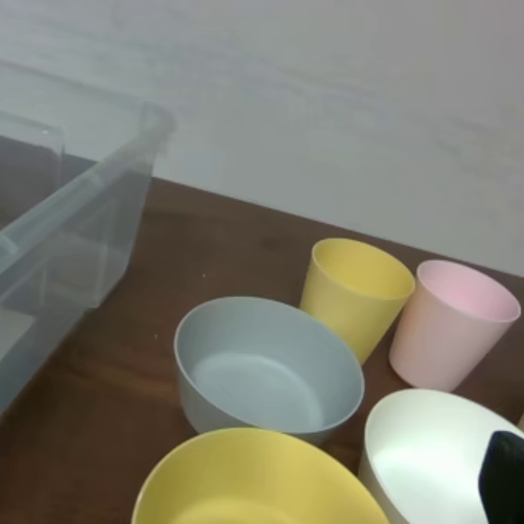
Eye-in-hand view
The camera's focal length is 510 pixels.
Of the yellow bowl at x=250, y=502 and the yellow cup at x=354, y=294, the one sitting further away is the yellow cup.
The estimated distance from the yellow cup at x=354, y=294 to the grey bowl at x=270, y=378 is 85 mm.
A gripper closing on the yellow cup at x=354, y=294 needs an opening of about 67 mm.
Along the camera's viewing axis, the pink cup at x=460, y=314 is 344 mm out.
